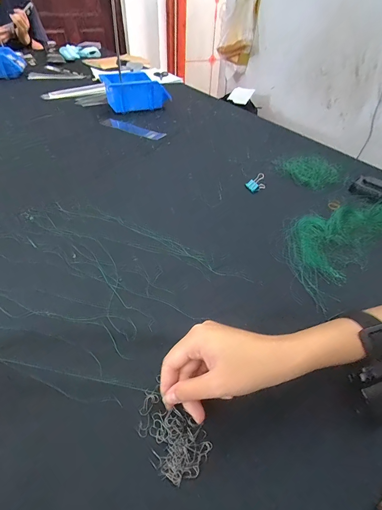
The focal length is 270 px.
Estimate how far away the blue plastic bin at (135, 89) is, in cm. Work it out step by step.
Edges: (106, 99), (168, 92)
True size ≈ 18.1 cm
Apparent size = √((168 − 106)² + (99 − 92)²) = 62 px
Distance = focal length × true size ÷ apparent size = 270 × 18.1 ÷ 62 = 78.8 cm
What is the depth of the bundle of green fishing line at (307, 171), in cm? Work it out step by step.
Edges: (276, 160), (337, 183)
True size ≈ 13.3 cm
Apparent size = √((337 − 276)² + (183 − 160)²) = 65 px
Distance = focal length × true size ÷ apparent size = 270 × 13.3 ÷ 65 = 55.2 cm
